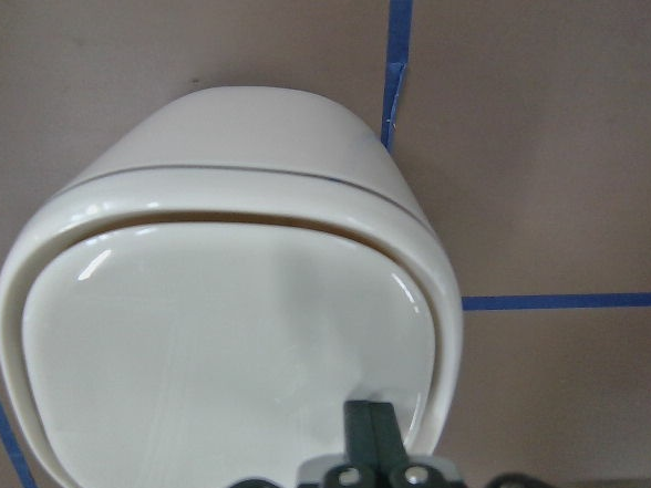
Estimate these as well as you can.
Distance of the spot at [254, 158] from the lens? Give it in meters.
Roughly 0.132 meters.

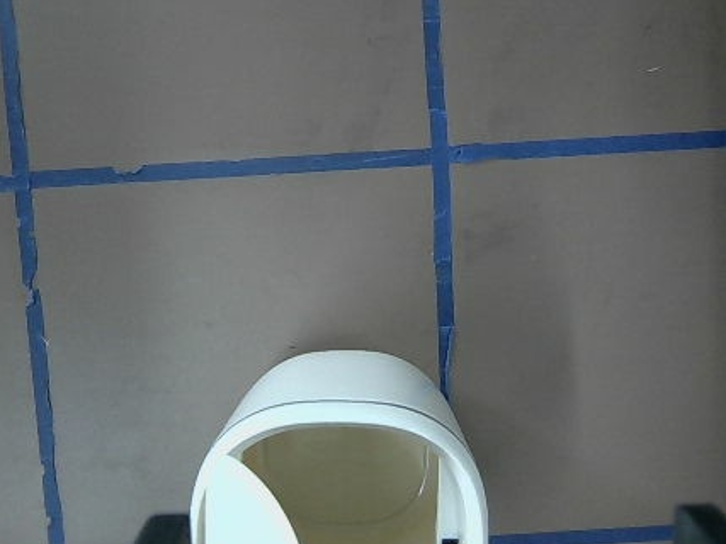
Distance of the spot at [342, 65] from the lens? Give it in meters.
Roughly 0.441 meters.

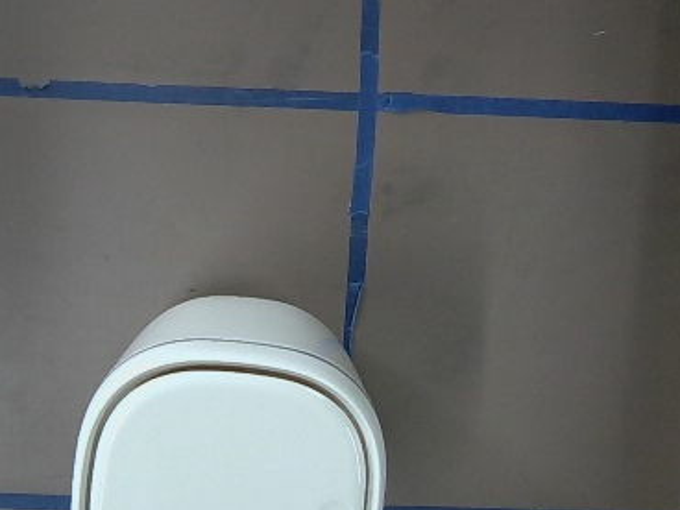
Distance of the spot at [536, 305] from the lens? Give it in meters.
Roughly 0.492 meters.

